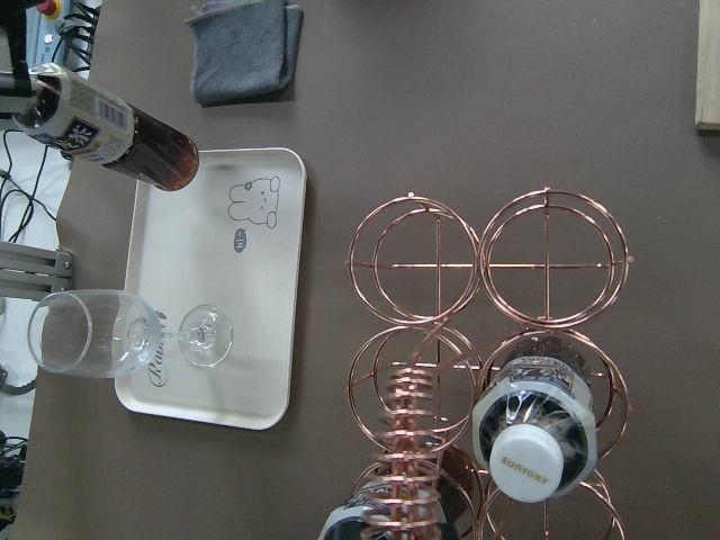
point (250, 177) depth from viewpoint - 0.597 m.
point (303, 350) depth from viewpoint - 0.554 m.
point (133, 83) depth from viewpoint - 0.669 m.
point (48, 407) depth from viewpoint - 0.645 m.
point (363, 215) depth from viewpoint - 0.553 m.
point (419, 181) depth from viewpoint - 0.538 m.
